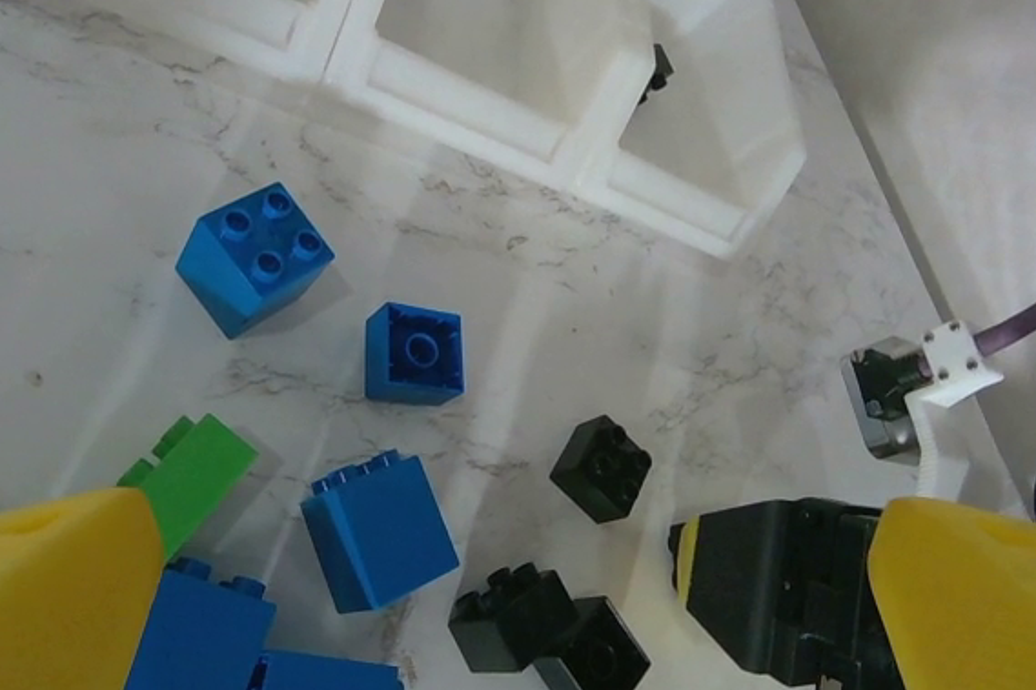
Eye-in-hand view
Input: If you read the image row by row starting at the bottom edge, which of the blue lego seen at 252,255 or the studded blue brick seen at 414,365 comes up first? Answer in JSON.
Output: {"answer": "the studded blue brick"}
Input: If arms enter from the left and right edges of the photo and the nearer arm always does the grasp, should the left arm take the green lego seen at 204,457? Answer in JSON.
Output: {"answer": "yes"}
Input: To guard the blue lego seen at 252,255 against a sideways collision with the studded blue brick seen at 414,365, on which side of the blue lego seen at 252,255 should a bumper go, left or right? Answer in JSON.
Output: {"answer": "right"}
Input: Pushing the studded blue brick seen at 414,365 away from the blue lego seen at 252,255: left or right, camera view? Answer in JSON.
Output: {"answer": "right"}
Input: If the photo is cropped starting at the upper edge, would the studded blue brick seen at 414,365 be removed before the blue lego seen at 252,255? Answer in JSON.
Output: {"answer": "no"}
